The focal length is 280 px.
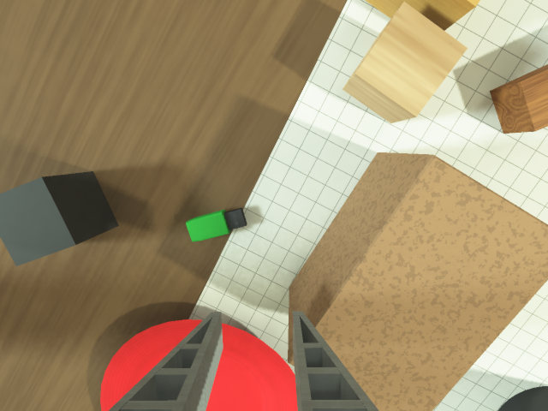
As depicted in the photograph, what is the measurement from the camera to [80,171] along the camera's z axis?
19.5cm

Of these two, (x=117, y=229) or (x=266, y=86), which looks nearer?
(x=266, y=86)

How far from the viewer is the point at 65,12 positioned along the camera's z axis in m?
0.175

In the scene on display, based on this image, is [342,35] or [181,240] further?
[181,240]

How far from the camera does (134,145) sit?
0.189m

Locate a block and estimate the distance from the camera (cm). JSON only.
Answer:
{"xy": [404, 66], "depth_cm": 13.5}

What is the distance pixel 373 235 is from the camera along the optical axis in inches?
4.65

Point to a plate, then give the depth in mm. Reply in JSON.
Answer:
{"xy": [236, 377], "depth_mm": 214}

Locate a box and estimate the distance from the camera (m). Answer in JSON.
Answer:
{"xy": [418, 278], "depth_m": 0.117}

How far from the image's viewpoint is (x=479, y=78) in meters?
0.167

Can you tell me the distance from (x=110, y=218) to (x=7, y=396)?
192 millimetres

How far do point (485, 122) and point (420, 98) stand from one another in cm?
6.7

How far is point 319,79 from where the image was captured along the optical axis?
17.3 cm

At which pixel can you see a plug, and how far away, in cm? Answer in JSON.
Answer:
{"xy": [215, 223], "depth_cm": 18.5}

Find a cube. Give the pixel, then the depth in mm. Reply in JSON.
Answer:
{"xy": [53, 215], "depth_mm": 158}

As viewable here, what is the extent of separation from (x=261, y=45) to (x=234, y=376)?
230mm

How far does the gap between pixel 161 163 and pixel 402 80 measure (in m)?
0.151

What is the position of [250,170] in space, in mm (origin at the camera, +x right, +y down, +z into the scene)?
(-16, -23, 187)

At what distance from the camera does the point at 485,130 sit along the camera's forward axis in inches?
6.81

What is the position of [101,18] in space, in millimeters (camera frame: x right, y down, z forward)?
(-106, -115, 175)

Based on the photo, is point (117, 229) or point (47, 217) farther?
point (117, 229)

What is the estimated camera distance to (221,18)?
0.559 ft
